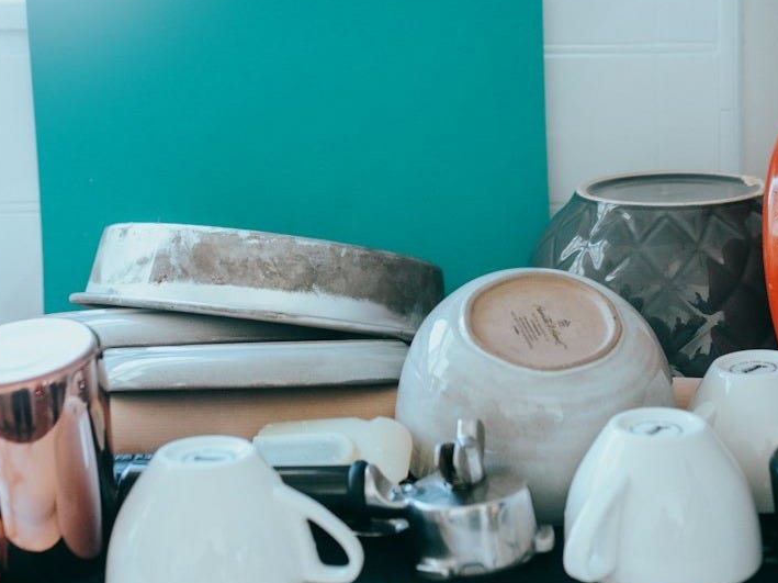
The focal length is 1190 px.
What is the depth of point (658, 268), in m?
0.877
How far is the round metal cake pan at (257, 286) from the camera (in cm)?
85.0
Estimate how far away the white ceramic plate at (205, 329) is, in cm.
87.3
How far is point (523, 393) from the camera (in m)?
0.704
